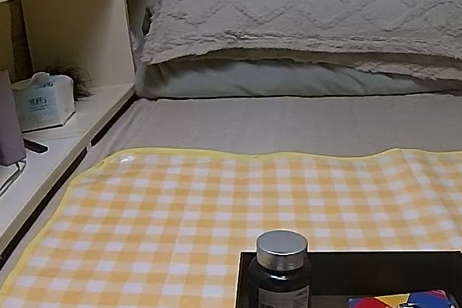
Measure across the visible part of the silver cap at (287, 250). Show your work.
Real span ≈ 3.9 cm
Edge pixels: (257, 250), (306, 250)
Span in pixels = 306 − 257 = 49 px
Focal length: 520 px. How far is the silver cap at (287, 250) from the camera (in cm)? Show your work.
Distance = focal length × real span / span in pixels = 520 × 3.9 / 49 = 41.4 cm
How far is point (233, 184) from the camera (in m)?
0.734
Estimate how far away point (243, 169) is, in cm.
77.1
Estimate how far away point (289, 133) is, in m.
0.922
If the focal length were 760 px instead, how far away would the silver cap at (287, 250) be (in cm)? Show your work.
Distance = focal length × real span / span in pixels = 760 × 3.9 / 49 = 60.5 cm
